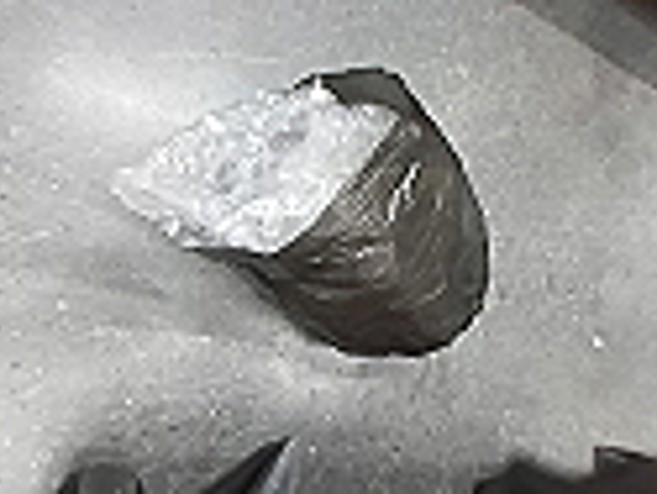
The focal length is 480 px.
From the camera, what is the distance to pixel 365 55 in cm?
73.4

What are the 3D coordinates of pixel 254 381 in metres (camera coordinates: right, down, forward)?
(-0.094, 0.174, 0.626)

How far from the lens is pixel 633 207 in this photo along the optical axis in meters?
0.993

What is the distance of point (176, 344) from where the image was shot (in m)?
0.593

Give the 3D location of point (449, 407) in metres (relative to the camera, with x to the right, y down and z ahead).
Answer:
(0.194, 0.258, 0.752)

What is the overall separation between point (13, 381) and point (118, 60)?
0.383 meters

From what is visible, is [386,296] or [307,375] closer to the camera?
[386,296]

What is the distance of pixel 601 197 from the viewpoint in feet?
3.118

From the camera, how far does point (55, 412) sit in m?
0.540

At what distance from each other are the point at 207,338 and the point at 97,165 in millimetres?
243

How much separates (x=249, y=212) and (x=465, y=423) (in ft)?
1.819

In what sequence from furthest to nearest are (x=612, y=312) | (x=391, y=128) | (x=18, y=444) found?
(x=612, y=312) → (x=18, y=444) → (x=391, y=128)

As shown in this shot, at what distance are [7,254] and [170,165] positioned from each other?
0.747 feet

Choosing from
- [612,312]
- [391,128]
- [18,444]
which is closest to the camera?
[391,128]

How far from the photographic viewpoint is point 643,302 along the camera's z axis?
98.7 centimetres

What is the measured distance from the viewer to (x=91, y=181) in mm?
573

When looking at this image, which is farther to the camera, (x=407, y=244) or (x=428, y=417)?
(x=428, y=417)

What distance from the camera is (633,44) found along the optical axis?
1.028 metres

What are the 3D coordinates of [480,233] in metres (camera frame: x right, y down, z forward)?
(0.194, -0.017, 0.593)

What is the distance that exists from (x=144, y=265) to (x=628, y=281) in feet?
3.077

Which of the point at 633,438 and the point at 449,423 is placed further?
the point at 633,438

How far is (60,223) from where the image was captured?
0.556 metres

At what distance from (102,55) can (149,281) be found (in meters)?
0.277
